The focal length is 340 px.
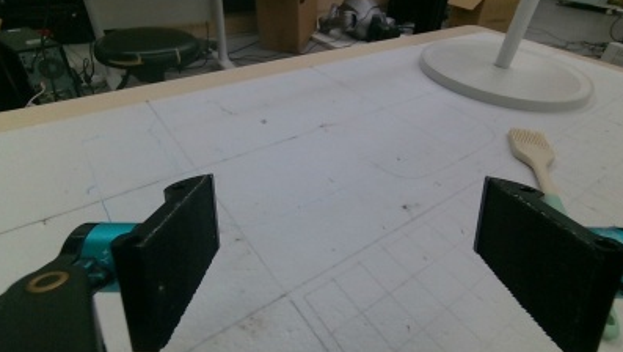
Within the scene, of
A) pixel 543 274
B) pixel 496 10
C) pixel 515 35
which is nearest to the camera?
pixel 543 274

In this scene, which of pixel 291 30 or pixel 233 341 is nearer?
pixel 233 341

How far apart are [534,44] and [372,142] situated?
0.483 meters

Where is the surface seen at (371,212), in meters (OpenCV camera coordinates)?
(0.041, 0.025, 0.232)

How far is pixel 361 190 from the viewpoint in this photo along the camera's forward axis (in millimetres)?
249

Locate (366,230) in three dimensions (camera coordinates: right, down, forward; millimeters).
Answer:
(35, 35, 219)

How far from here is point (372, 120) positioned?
1.101 feet

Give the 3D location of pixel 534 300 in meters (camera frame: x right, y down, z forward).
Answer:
(0.052, 0.029, 0.079)

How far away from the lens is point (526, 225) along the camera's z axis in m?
0.081

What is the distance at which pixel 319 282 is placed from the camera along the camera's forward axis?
186mm

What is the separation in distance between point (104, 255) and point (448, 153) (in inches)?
10.95

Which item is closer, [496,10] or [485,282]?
[485,282]

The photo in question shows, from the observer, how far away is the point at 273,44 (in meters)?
2.347

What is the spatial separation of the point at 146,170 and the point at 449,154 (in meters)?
0.246

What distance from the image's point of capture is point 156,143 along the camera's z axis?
0.283m

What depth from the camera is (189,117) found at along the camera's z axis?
0.320 metres

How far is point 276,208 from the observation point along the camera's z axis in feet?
0.755

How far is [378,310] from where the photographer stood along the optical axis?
0.175m

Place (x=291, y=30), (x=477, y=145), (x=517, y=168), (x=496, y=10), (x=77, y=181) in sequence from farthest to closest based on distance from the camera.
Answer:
(x=496, y=10) → (x=291, y=30) → (x=477, y=145) → (x=517, y=168) → (x=77, y=181)

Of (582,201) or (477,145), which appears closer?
(582,201)

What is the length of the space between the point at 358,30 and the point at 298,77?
92.27 inches

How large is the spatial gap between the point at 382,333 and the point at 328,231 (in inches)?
2.75

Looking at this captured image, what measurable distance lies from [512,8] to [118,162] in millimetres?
3298
